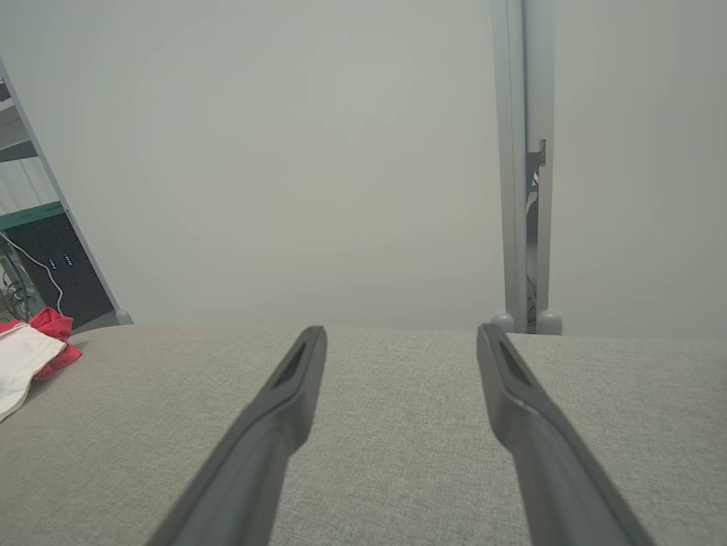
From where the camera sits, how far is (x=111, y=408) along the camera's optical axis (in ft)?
1.03

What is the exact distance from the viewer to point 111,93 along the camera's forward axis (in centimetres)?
74.4

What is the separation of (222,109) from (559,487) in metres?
0.73

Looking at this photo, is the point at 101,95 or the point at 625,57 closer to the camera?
the point at 625,57

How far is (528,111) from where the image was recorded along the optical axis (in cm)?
49.1

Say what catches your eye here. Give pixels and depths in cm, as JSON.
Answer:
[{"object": "grey post", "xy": [515, 168], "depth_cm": 51.9}]

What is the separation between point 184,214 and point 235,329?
0.44 metres

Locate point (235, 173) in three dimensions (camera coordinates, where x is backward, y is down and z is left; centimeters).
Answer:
(-70.4, -17.6, 22.7)

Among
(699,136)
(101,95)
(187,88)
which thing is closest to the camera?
(699,136)

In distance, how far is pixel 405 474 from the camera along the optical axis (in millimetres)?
189

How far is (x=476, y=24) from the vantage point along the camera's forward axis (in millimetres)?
475

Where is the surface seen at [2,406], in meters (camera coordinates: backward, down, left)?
(-0.341, 0.119, 0.323)

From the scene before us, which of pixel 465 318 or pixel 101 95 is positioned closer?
pixel 465 318

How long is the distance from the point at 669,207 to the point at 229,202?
70.7 centimetres

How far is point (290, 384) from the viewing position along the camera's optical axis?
0.270 feet

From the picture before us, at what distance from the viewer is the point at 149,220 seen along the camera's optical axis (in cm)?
83.7

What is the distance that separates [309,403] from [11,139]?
139.7cm

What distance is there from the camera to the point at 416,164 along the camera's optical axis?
0.57 m
